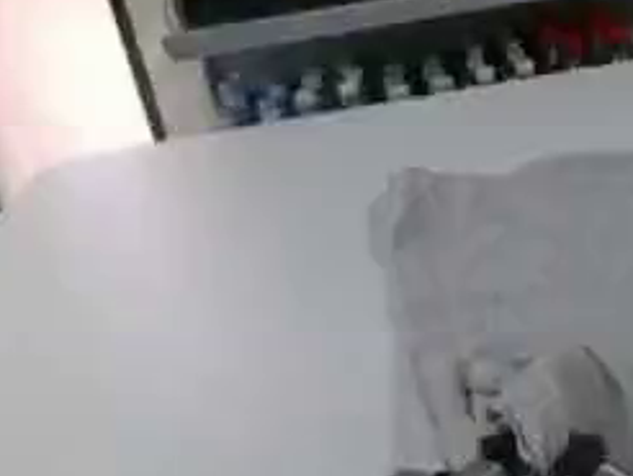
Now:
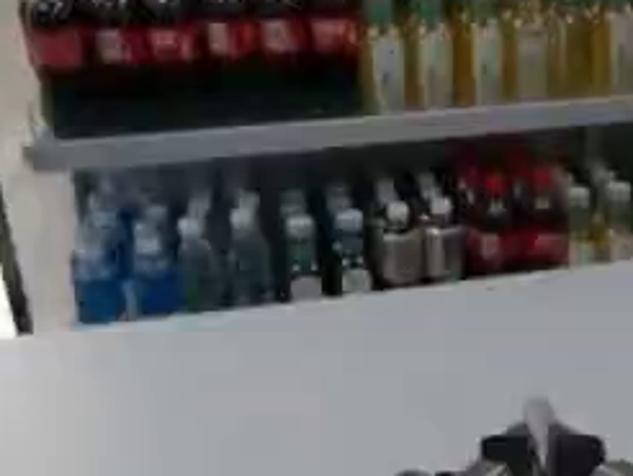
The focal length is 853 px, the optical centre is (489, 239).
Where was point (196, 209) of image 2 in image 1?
[309, 83]
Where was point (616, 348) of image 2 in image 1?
[603, 115]
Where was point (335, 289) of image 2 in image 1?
hidden
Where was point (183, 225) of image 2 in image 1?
[299, 97]
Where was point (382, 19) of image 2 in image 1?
out of view
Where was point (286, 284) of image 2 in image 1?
hidden
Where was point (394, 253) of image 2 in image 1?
hidden
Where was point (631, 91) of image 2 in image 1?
out of view
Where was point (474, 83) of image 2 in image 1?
out of view
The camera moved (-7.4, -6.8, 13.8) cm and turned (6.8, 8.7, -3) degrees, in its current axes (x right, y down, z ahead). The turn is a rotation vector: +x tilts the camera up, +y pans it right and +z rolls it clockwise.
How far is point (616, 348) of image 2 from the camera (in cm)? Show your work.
Same point in image 1: (603, 115)
Lens distortion: small
Without the rotation = (603, 115) rotated by (-6.8, -8.7, 3) degrees = (476, 221)
Disparity in x = 476 - 616 = -140 px
Pixels from centre = 476 - 489 = -13 px
Depth = (focal length * move right - pixels from centre * move ahead) / disparity = (853 * (-7.4) - (-13) * 13.8) / (-140) = (-6312.2 - (-179.4)) / (-140) = -6132.8 / (-140) = 43.8 cm
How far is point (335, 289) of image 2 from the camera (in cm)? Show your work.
Same point in image 1: hidden, so can't triangulate
Depth by eye ≈ 131.6 cm
